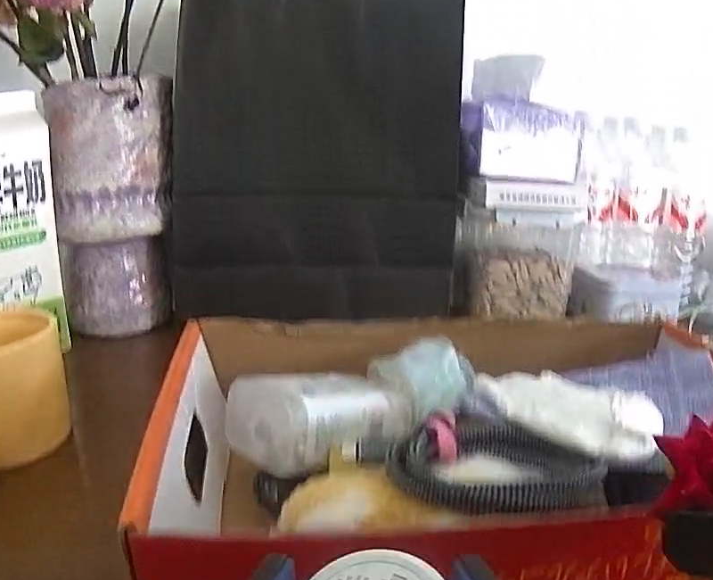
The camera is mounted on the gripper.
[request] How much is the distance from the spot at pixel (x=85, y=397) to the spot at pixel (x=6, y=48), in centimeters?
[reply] 41.8 cm.
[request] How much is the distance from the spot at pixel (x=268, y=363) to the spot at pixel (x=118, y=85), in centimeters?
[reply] 29.4 cm.
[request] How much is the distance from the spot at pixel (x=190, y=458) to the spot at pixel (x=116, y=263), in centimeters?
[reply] 34.6 cm.
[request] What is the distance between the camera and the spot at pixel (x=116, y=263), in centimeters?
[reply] 58.7 cm.
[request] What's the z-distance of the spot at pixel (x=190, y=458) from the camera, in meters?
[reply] 0.290 m.
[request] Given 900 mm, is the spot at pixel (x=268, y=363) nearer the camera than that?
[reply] Yes.
